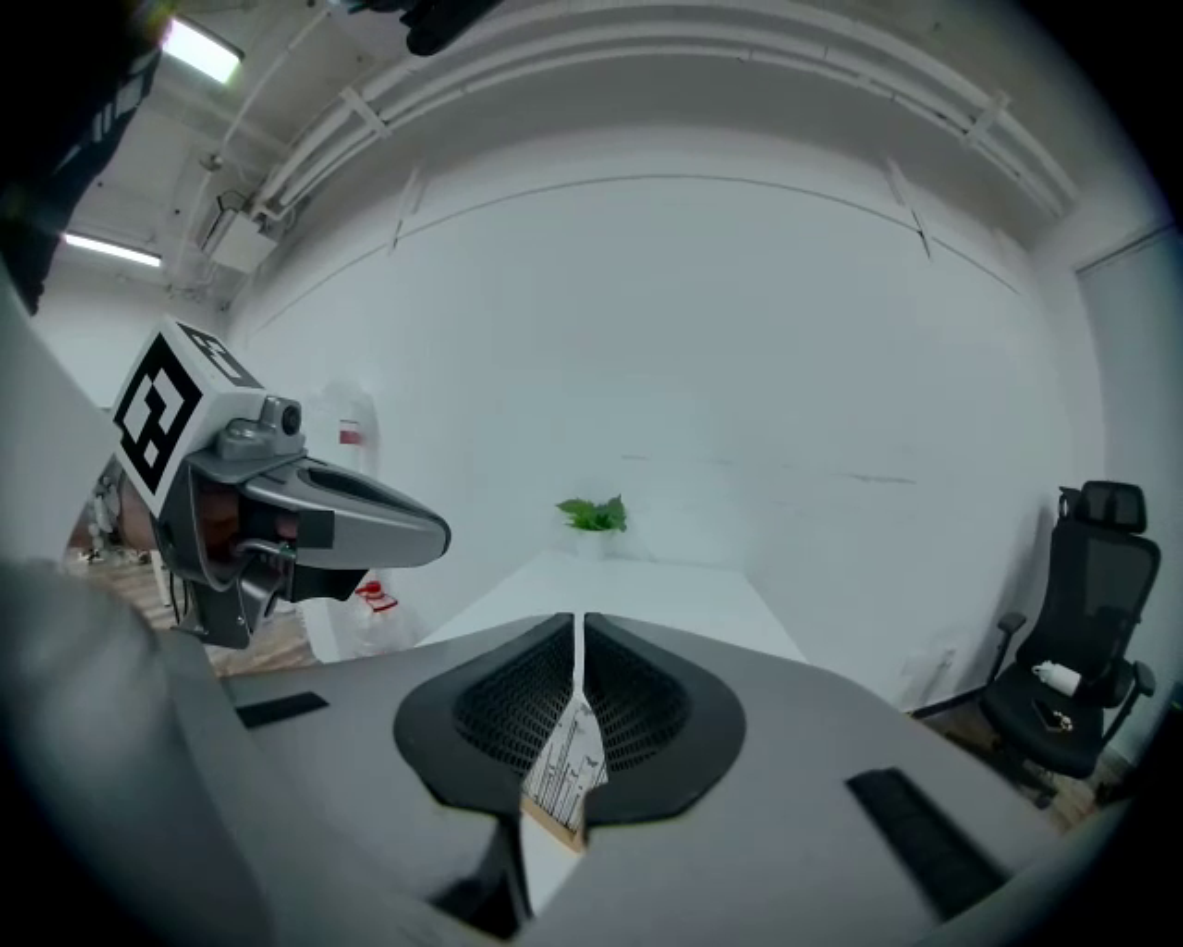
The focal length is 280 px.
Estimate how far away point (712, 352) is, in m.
0.726
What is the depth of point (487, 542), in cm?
91.6
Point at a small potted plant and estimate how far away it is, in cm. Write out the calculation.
Location: (594, 520)
Opposite edges: (575, 533), (626, 511)
Size in the image = sqrt((626 - 575)^2 + (533 - 511)^2) = 56 px
True size ≈ 15.7 cm
Distance from the camera = focal length * true size / size in the image = 280 * 15.7 / 56 = 78.5 cm
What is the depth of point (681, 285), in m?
0.734
